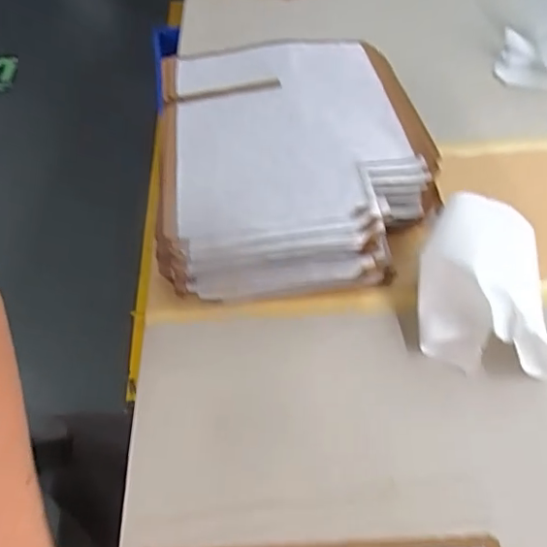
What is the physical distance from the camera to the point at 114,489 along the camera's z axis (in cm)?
45.3

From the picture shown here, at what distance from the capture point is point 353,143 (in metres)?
0.42

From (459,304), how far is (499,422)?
77 mm

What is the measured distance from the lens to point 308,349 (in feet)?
1.22

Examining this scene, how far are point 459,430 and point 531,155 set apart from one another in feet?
0.96

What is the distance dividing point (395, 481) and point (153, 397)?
6.35 inches

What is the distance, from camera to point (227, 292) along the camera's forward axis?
385 mm

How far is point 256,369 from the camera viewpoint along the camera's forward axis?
366 mm

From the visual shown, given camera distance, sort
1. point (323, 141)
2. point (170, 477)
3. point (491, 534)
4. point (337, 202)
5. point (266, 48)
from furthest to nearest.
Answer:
point (266, 48) → point (323, 141) → point (337, 202) → point (170, 477) → point (491, 534)

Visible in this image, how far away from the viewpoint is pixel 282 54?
51.0cm

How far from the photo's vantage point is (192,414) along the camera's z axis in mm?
350

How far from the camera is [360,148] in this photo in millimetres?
412

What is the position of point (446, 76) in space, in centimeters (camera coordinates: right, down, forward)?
(21.7, -24.7, 68.1)

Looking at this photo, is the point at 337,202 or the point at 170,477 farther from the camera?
the point at 337,202

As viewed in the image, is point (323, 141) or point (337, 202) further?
point (323, 141)

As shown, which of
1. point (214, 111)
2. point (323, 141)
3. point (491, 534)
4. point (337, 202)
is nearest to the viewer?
point (491, 534)

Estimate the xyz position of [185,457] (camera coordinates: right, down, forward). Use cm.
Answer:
(-5.4, 11.2, 33.3)

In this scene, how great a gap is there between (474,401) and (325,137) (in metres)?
0.22

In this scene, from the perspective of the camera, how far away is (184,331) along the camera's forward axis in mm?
391

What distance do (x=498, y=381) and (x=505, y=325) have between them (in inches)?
1.55

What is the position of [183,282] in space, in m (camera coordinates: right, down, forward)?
(-0.062, 0.006, 0.379)

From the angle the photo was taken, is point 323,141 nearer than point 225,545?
No

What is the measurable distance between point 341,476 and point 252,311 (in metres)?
0.13
